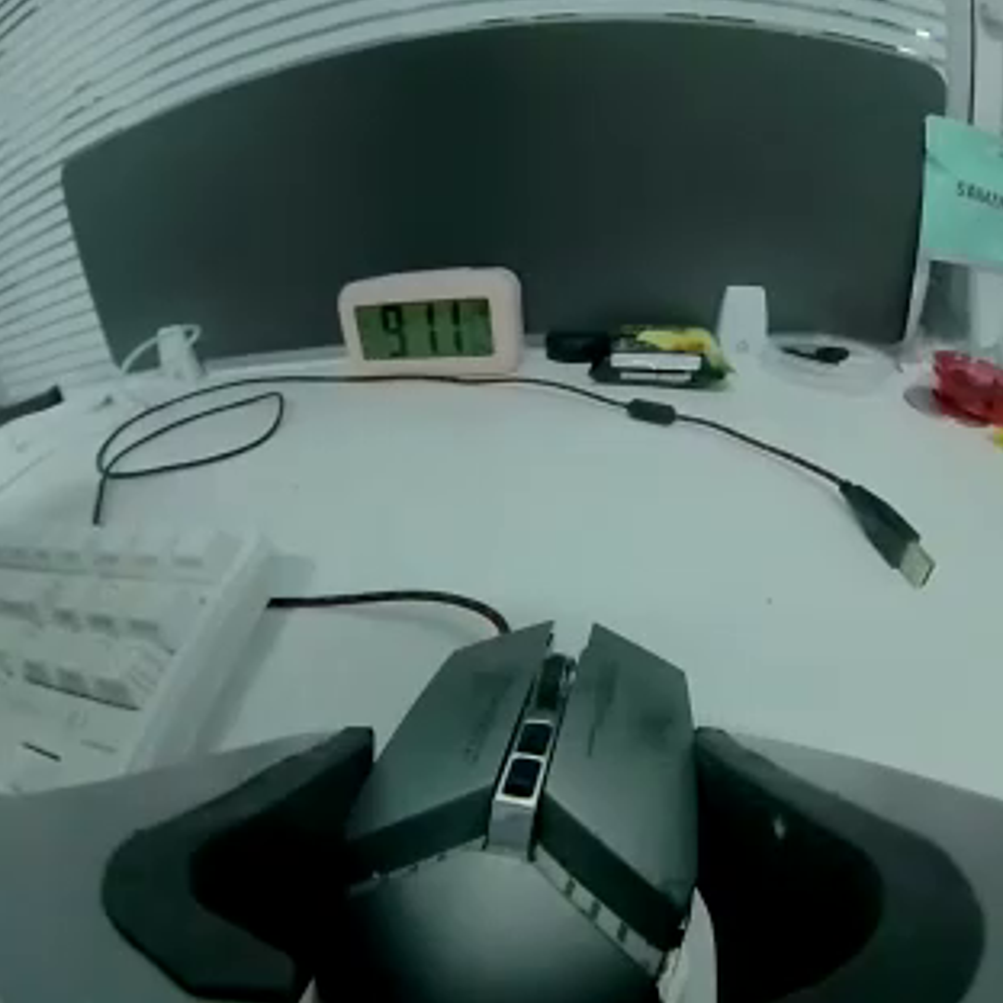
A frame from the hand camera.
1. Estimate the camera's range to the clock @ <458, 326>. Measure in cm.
around 34.4 centimeters
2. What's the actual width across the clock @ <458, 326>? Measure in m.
around 0.074 meters
